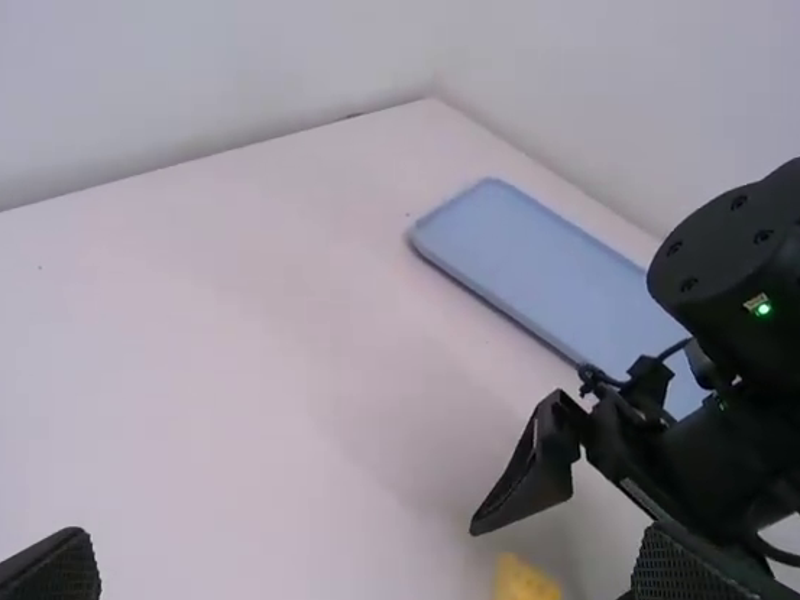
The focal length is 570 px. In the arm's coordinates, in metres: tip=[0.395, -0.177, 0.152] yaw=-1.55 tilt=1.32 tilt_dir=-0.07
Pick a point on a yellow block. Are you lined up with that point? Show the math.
Yellow block: at (528, 596)
Where the gripper would land, going straight down: below the picture
Error right in the picture ≈ 0.151 m
Error up in the picture ≈ 0.093 m
Picture right, in the arm's axes = (cos(yaw), sin(yaw)) = (cos(-1.55), sin(-1.55)) = (0.021, -1.000)
Picture up, in the arm's axes = (-sin(yaw), cos(yaw)) = (1.000, 0.021)
Move = error right * picture right + error up * picture up = 0.151 * (0.021, -1.000) + 0.093 * (1.000, 0.021) = (0.096, -0.149) m
Target = tip + move = (0.395, -0.177) + (0.096, -0.149) = (0.491, -0.326) m
Distance to move = sqrt(0.096^2 + (-0.149)^2) = 0.177 m
Lined up (within 0.02 m)? 0.177 >= 0.02, so no
